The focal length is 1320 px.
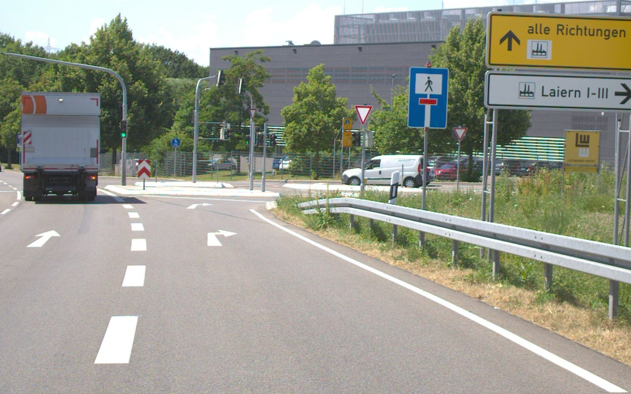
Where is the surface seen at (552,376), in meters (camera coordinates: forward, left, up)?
(9.42, -1.69, -1.27)

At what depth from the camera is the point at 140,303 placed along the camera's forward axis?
1385 centimetres

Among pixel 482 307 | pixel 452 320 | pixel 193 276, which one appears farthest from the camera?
pixel 193 276

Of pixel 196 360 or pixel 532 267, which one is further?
pixel 532 267

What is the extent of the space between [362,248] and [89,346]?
39.2ft

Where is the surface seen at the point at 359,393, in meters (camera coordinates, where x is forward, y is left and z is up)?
(8.67, -0.29, -1.28)

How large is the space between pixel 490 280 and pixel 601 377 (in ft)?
20.9

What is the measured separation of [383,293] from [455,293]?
83cm

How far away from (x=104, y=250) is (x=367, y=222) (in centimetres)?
612

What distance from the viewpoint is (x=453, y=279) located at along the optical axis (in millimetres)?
16470

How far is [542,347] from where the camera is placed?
35.4 feet

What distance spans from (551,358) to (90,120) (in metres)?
33.7

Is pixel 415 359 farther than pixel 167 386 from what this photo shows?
Yes

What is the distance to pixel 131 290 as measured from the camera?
15.2m

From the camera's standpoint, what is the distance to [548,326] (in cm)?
1201

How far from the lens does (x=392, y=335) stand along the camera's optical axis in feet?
37.7

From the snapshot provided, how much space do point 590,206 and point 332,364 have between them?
31964 mm

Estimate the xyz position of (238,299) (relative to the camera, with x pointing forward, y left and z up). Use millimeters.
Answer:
(14202, 833, -1098)

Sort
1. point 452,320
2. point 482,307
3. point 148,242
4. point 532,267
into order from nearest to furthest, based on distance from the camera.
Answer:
1. point 452,320
2. point 482,307
3. point 532,267
4. point 148,242

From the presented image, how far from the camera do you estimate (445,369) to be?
962 cm

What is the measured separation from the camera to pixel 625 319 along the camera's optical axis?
1172cm

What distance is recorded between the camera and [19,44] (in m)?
59.5

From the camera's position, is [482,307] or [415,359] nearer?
[415,359]
